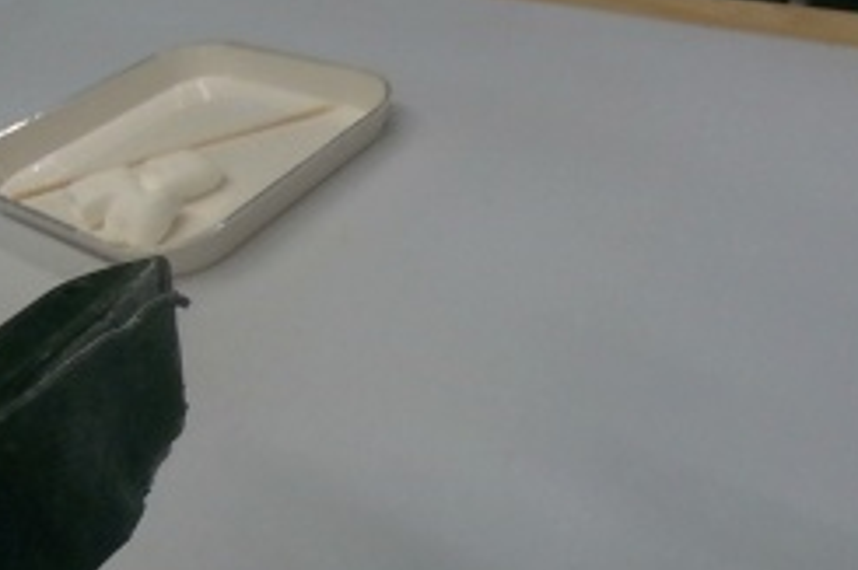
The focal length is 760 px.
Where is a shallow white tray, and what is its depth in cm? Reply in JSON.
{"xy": [295, 110], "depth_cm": 37.7}
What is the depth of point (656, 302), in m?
0.251
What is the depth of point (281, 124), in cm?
36.5
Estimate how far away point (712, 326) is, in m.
0.240
